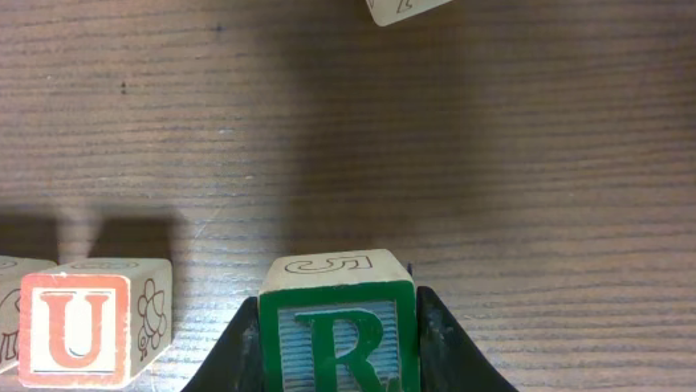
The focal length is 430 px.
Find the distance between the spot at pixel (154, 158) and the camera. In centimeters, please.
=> The spot at pixel (154, 158) sits about 14.2 cm away.
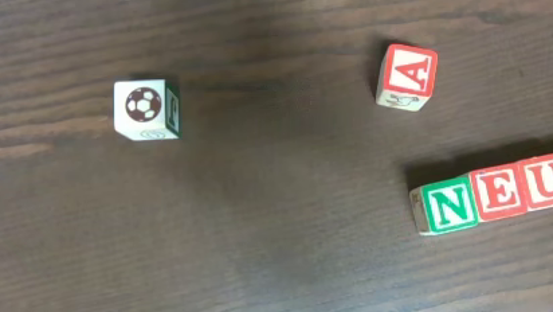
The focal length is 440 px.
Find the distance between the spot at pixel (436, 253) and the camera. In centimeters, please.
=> The spot at pixel (436, 253) sits about 26.7 cm away.
